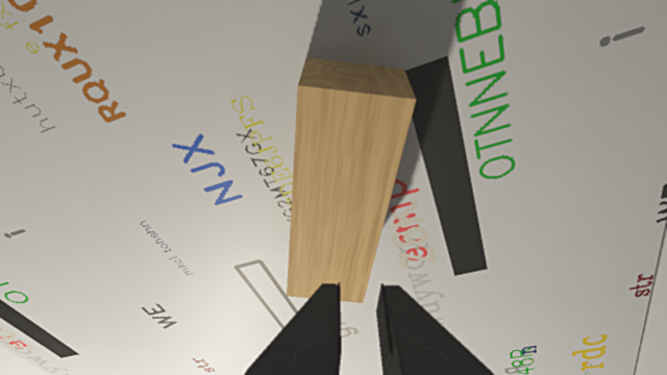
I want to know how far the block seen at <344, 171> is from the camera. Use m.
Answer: The block seen at <344, 171> sits about 0.116 m away.
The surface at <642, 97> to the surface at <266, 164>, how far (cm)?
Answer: About 13.8 cm.
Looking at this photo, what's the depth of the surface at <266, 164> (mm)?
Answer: 146 mm from the camera.
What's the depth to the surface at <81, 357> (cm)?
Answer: Estimated at 24.1 cm.
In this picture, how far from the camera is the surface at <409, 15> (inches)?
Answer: About 4.4 in from the camera.
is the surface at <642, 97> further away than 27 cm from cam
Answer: Nope
